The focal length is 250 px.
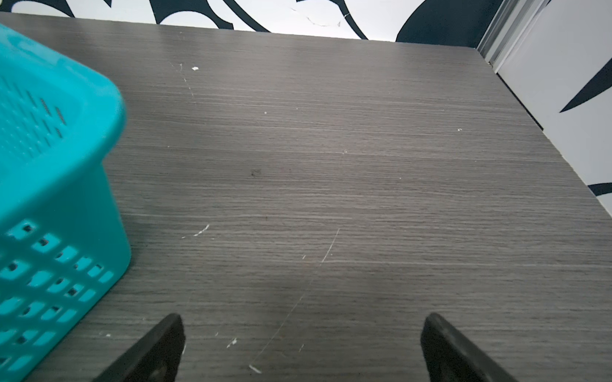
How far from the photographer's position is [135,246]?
0.168 metres

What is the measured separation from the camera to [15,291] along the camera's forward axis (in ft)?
0.341

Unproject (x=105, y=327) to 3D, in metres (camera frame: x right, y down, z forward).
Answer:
(-0.112, 0.071, 0.141)

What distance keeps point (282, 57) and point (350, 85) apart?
4.19 inches

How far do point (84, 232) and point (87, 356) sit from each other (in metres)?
0.066

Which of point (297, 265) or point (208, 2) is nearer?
point (297, 265)

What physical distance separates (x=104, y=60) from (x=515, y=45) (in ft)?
1.879

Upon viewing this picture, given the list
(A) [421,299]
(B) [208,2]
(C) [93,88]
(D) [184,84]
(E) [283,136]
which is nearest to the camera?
(C) [93,88]

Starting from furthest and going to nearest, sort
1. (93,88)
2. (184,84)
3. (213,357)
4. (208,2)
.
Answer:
(208,2) > (184,84) > (213,357) > (93,88)

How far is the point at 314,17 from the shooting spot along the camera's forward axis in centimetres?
37.6

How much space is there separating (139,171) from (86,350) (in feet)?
0.391

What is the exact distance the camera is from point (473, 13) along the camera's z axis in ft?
1.201

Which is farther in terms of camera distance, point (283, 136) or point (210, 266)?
point (283, 136)

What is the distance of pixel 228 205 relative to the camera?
0.625 feet

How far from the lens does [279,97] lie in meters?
0.280

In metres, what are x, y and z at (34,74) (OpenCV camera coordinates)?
(-0.121, -0.049, 0.110)

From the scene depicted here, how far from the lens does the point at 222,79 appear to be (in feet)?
0.972

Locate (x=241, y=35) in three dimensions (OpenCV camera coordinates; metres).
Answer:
(-0.099, -0.222, 0.374)

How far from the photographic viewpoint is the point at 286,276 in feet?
0.531

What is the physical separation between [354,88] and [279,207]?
188 mm

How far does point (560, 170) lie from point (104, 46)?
0.563 meters

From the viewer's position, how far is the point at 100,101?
9.7 cm

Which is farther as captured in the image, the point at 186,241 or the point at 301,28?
the point at 301,28
